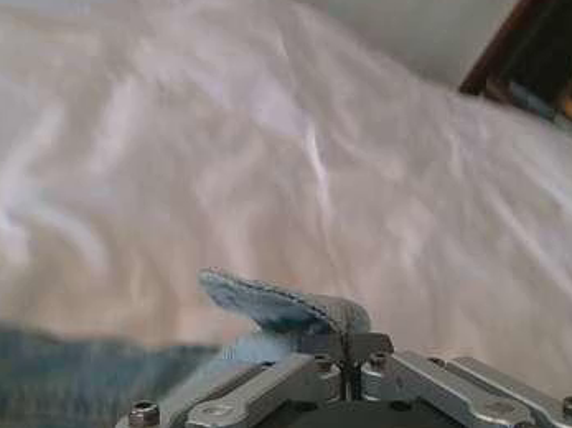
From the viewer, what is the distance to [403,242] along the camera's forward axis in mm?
638

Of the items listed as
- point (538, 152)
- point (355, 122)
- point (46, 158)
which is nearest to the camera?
point (46, 158)

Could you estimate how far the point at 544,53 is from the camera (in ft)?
11.316

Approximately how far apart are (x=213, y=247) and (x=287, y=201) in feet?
0.441

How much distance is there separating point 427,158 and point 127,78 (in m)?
0.494

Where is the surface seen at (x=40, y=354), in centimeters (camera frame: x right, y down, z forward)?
(-9.7, 5.6, 26.2)

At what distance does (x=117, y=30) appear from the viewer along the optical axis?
0.721 metres

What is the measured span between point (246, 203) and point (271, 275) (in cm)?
8.5

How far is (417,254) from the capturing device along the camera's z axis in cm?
63.4

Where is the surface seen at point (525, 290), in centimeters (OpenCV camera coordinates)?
(25.7, 8.2, 69.2)

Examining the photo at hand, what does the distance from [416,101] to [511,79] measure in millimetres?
2522

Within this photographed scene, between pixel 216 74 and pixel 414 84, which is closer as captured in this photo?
pixel 216 74

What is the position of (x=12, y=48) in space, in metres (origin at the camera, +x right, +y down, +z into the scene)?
(-0.227, -0.138, 0.540)

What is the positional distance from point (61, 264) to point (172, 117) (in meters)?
0.246

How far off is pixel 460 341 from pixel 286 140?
10.97 inches

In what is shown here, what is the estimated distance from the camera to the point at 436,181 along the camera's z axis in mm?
862

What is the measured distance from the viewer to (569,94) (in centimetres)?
245.6

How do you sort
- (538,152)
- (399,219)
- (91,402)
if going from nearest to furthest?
(91,402) → (399,219) → (538,152)

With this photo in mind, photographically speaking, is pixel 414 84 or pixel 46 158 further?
pixel 414 84

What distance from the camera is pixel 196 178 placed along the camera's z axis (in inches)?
21.11

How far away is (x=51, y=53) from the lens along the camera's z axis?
578 mm

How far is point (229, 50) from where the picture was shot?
2.752ft

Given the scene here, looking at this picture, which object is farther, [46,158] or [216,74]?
[216,74]
